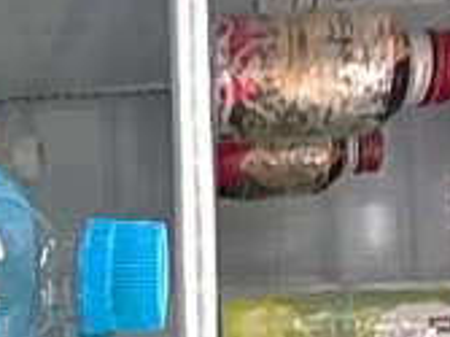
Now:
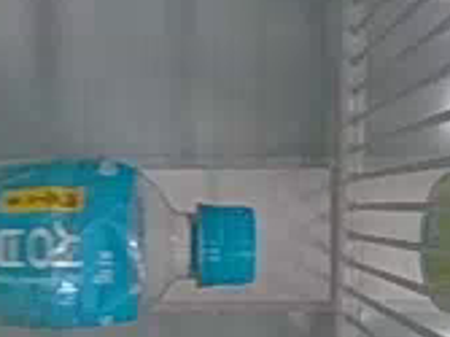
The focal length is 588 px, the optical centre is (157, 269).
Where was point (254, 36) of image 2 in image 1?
[155, 205]
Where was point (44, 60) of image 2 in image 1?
hidden
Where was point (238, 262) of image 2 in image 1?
out of view
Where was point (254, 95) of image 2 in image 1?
hidden
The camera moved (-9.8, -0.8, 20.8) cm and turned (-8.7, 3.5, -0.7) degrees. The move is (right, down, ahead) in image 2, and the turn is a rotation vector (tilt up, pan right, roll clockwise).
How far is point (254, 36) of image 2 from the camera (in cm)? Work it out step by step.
Same point in image 1: (155, 205)
Lens distortion: small
Corrected for the turn = (155, 205) rotated by (8.7, -3.5, 0.7) degrees = (120, 112)
Disparity in x = 120 - 254 = -134 px
Pixels from centre = 120 - 157 = -37 px
Depth = (focal length · move right - pixels from centre · move ahead) / disparity = (588 · (-9.8) - (-37) · 20.8) / (-134) = (-5762.4 - (-769.6)) / (-134) = -4992.8 / (-134) = 37.3 cm
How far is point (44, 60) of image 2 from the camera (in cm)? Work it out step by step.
Same point in image 1: hidden, so can't triangulate
Estimated depth ≈ 37.6 cm
